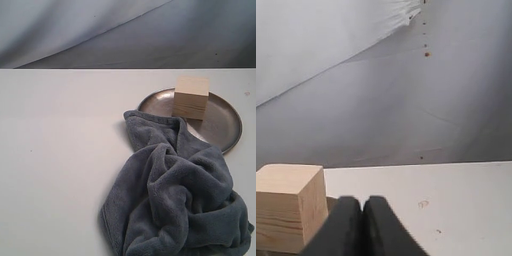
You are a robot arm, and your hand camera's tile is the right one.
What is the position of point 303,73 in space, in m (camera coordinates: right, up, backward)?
(-0.178, 0.121, -0.923)

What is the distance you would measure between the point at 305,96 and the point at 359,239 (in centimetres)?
87.2

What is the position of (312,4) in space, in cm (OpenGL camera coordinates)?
(-14.8, 25.5, -86.1)

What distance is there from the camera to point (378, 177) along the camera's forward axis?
27.24 inches

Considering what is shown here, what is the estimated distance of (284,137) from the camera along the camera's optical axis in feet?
3.256

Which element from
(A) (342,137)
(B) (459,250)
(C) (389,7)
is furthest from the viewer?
(A) (342,137)

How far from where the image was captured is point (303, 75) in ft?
3.032

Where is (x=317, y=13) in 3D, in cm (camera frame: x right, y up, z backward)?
(-13.8, 23.9, -86.8)

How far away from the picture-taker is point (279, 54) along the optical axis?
902 millimetres

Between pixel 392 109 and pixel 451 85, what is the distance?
14.1 cm

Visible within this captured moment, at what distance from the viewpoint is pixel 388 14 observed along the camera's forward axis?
0.874 meters

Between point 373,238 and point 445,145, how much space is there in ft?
3.038

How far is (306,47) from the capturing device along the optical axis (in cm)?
89.7

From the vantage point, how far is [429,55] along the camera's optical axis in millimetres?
913

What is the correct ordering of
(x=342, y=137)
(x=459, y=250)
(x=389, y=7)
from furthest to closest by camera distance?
(x=342, y=137)
(x=389, y=7)
(x=459, y=250)

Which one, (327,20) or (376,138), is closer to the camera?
(327,20)

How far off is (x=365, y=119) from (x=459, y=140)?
227 mm

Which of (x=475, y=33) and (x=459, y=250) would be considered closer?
(x=459, y=250)

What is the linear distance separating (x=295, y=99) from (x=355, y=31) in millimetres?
209

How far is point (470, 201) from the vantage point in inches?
23.82

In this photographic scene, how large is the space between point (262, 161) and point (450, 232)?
2.046 feet

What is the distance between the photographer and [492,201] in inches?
23.64

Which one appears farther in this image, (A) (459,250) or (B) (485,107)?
(B) (485,107)
